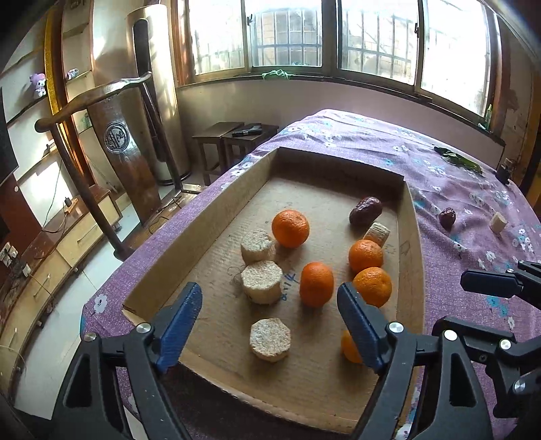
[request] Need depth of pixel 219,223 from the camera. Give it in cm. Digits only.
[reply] 21.8
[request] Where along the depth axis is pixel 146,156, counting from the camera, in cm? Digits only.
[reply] 159.0
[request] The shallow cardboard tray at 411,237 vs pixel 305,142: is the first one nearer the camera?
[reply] Yep
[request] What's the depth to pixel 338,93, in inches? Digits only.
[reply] 43.0
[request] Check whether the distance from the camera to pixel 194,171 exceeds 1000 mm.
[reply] Yep
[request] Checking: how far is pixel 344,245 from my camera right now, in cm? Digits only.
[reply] 20.9
